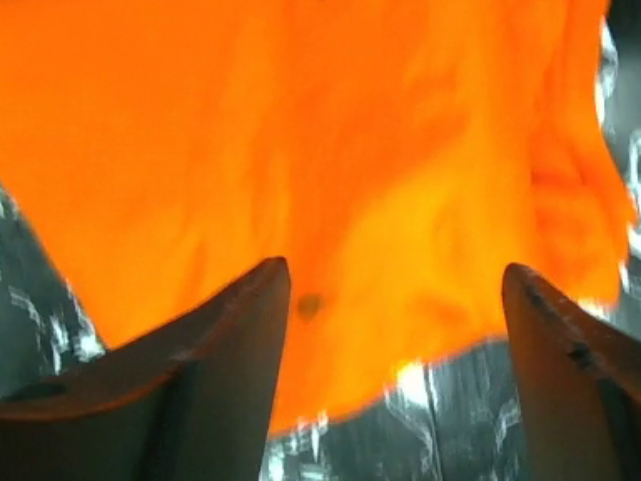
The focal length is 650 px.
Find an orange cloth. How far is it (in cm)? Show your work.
Location: (323, 55)
Endpoints: (18, 206), (598, 55)
Size in pixels = sqrt((598 - 18)^2 + (206 - 55)^2) = 599 px
Physical size: about 22.0 cm
Distance from the camera = focal length * physical size / size in pixels = 650 * 22.0 / 599 = 23.9 cm
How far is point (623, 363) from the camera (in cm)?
9.0
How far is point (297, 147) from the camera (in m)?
0.229
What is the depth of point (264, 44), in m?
0.217
